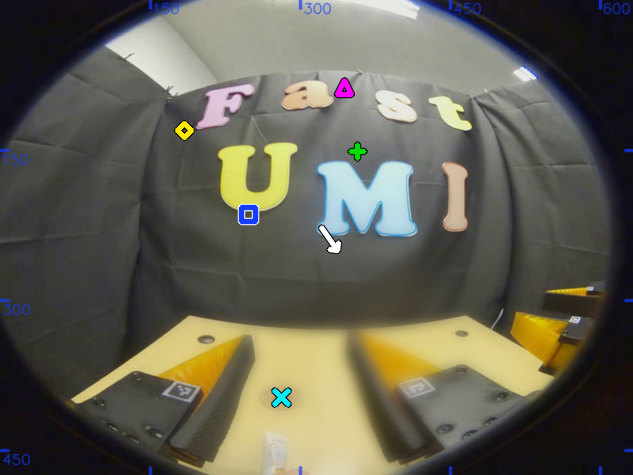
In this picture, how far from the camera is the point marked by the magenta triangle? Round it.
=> 83 cm
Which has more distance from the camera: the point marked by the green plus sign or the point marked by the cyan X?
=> The point marked by the green plus sign
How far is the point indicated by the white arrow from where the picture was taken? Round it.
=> 84 cm
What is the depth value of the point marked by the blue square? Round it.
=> 85 cm
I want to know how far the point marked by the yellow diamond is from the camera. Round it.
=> 83 cm
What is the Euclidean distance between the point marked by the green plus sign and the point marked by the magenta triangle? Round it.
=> 47 cm
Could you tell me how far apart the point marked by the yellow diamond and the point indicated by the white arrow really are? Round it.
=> 106 cm
